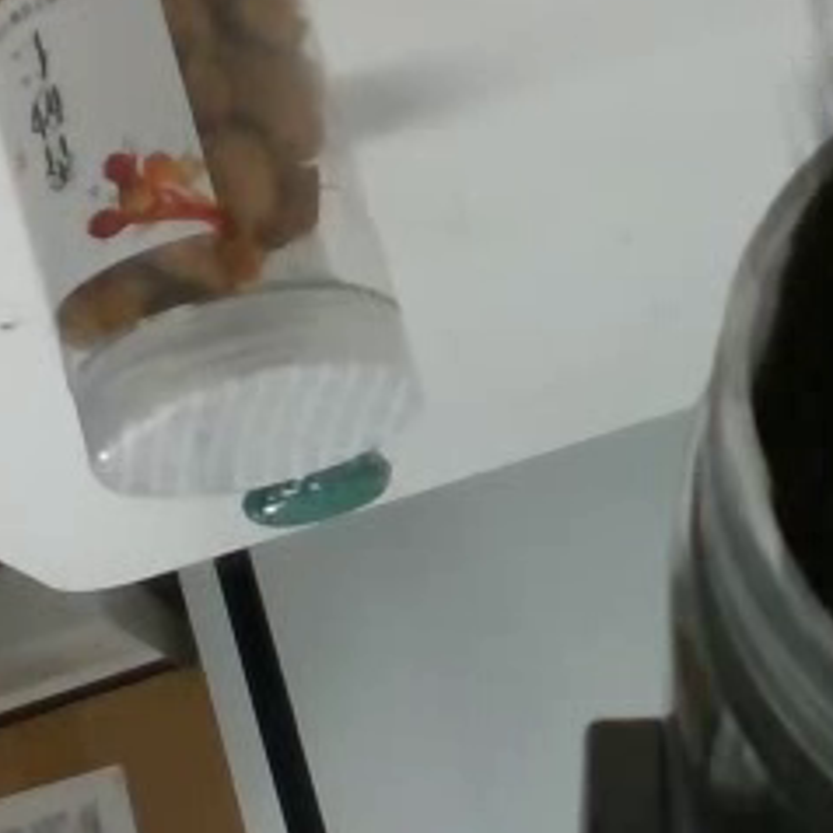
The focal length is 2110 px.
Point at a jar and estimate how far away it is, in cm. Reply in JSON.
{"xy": [229, 330], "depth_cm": 38.1}
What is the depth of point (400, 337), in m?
0.403
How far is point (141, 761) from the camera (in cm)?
144.2
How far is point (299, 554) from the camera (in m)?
1.111
